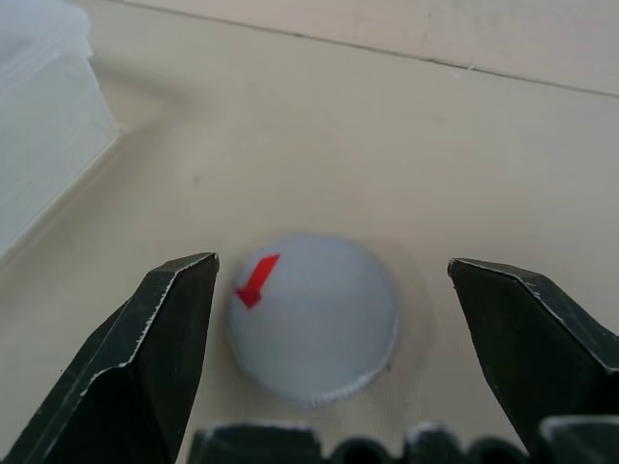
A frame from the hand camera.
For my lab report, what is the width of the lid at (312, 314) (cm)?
4.5 centimeters

